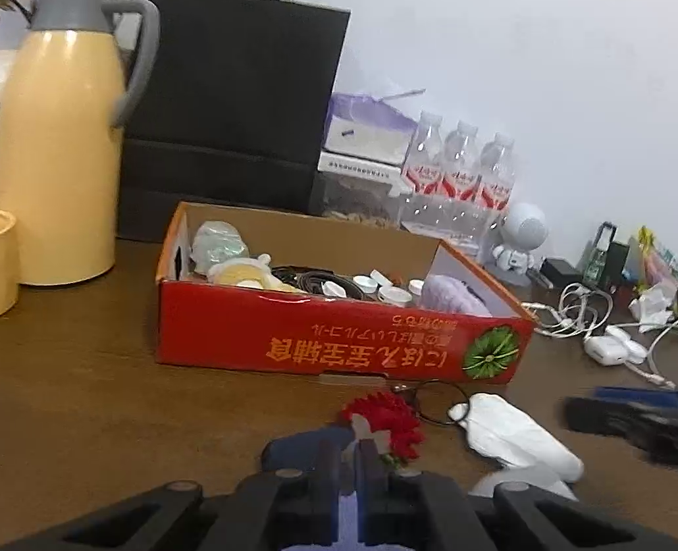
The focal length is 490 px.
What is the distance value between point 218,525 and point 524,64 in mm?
793

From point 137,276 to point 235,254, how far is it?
0.357 ft

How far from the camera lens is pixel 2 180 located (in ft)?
1.259

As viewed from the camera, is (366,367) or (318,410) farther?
(366,367)

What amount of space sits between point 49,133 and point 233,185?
251 millimetres

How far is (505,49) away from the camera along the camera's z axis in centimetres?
68.1

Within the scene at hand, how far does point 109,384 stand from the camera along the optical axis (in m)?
0.322

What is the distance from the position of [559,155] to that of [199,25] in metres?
0.599

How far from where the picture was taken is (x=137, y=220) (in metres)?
0.578

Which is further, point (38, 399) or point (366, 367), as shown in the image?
point (366, 367)

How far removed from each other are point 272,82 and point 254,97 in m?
0.028

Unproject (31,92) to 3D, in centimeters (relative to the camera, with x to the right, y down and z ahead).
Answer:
(-27.4, -17.2, 35.8)

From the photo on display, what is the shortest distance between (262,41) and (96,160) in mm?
247

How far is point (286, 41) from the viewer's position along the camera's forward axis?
0.540 meters

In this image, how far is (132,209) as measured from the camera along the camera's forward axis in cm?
57.2

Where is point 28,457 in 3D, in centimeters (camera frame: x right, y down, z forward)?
(-18.9, 10.3, 23.9)

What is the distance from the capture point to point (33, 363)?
1.049 feet

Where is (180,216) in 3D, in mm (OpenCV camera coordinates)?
(-161, -62, 484)

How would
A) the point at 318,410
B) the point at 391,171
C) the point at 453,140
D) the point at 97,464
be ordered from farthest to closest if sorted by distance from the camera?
the point at 453,140 > the point at 391,171 > the point at 318,410 > the point at 97,464

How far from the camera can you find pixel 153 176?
0.566m

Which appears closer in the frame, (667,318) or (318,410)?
(318,410)

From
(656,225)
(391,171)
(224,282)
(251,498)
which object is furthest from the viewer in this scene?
(656,225)

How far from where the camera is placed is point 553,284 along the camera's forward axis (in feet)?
2.569
